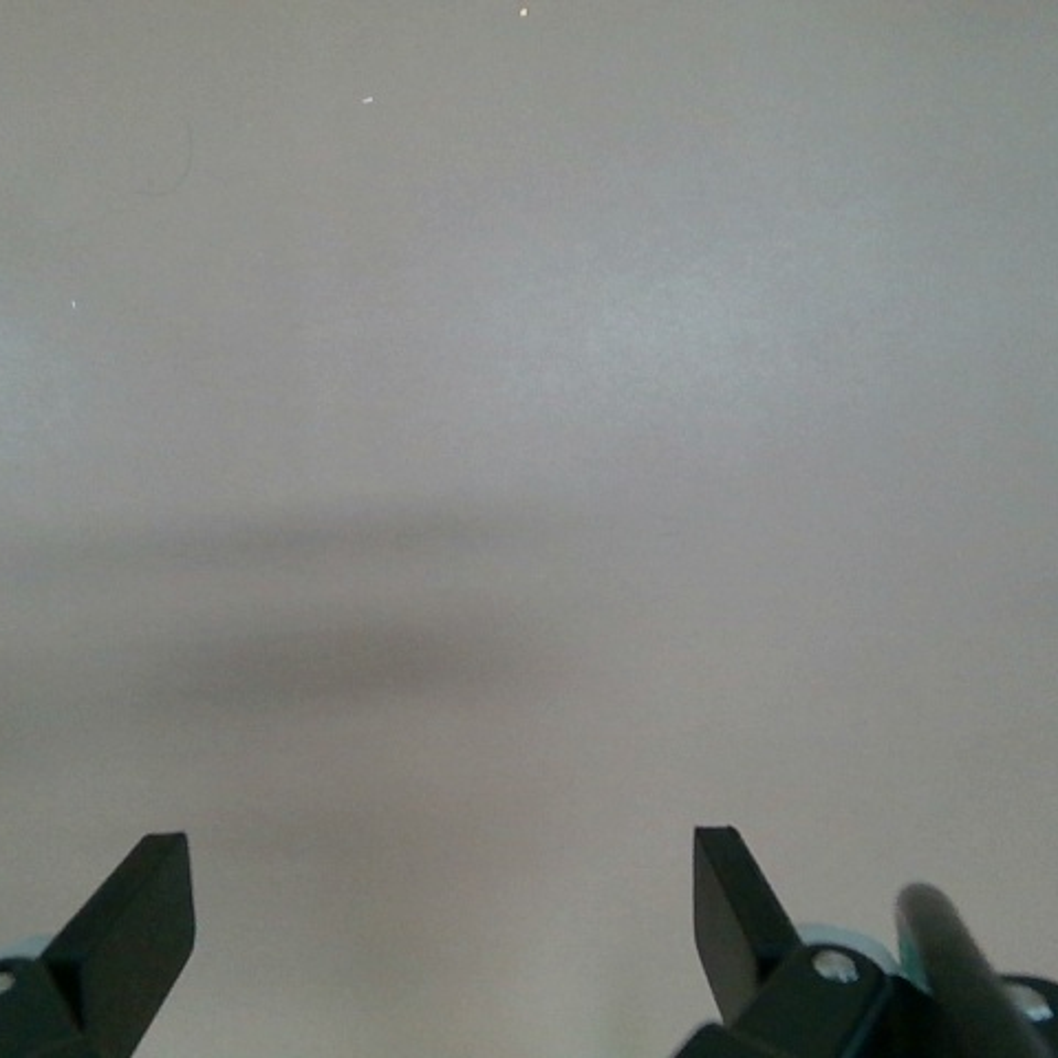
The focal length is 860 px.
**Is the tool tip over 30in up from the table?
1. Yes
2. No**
2. No

